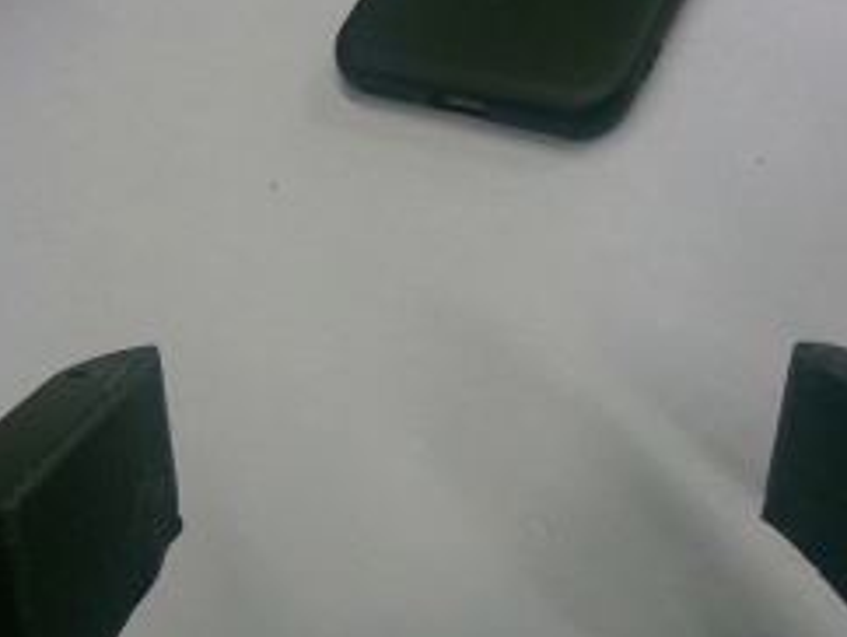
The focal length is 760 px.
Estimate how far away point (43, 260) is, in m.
0.205
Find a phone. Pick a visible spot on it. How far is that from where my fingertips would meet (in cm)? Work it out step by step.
Where the fingertips would meet: at (478, 446), depth ≈ 11.2 cm
Phone: at (516, 54), depth ≈ 17.2 cm
Forward = object depth − fingertip depth = 17.2 − 11.2 = 6.0 cm
Right of the fingertips ≈ 1.3 cm
Down from the fingertips ≈ -8.5 cm
Straight-line distance = √(forward² + right² + down²) = √(6.0² + 1.3² + (-8.5)²) = 10.5 cm
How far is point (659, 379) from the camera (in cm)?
14.4
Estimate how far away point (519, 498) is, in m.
0.143
